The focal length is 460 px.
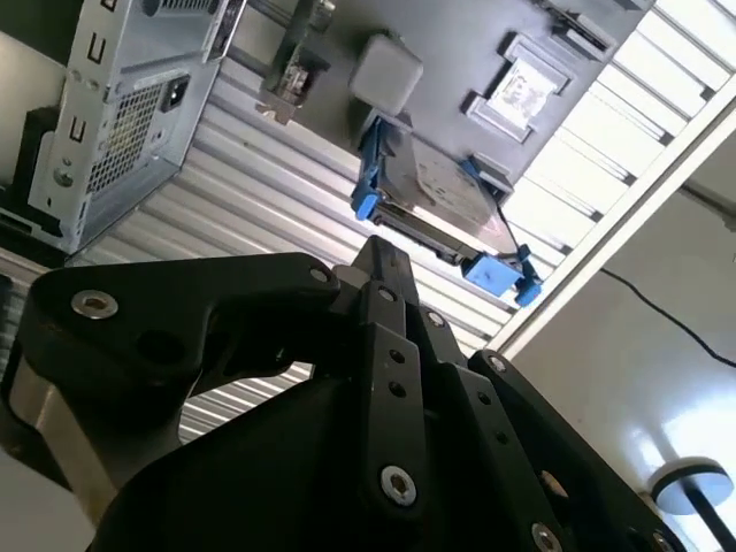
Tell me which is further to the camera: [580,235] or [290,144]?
[580,235]

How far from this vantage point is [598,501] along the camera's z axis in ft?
0.264

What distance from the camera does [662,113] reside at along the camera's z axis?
35.7 cm

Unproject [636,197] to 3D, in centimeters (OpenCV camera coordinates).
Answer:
(23.6, -6.8, 39.4)

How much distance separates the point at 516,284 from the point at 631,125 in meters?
0.205

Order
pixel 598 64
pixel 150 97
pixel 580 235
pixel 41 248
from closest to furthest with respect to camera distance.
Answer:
1. pixel 41 248
2. pixel 150 97
3. pixel 598 64
4. pixel 580 235

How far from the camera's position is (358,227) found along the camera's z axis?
41.4cm

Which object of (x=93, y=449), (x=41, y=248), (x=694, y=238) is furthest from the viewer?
(x=694, y=238)

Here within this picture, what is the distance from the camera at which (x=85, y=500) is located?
6.4cm

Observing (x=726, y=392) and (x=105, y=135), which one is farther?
(x=726, y=392)

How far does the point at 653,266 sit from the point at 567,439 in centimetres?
147.2

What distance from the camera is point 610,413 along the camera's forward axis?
5.564 feet

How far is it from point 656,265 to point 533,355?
46.8cm

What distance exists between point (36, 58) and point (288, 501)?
23.4cm

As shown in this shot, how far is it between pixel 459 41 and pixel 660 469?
2.157m

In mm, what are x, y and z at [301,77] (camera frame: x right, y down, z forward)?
(-42, -126, 289)

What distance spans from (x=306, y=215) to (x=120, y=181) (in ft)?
0.505

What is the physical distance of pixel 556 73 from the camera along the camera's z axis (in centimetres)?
32.9

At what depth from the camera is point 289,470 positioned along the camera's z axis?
6.6 centimetres

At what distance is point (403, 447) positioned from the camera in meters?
0.068

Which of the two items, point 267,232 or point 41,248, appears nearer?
point 41,248

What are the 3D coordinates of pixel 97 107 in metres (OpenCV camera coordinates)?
(-0.118, -0.073, 0.197)

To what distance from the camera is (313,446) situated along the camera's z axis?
0.235ft
